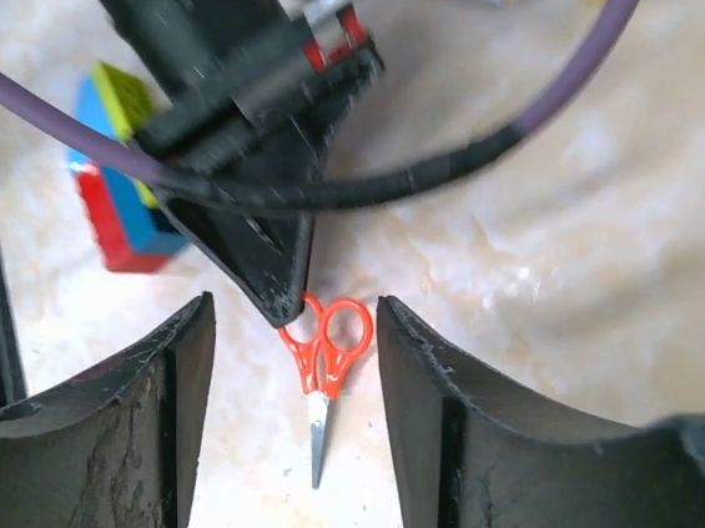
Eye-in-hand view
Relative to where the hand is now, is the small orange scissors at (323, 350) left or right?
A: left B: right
B

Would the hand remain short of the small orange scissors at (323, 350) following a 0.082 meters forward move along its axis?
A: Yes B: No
B

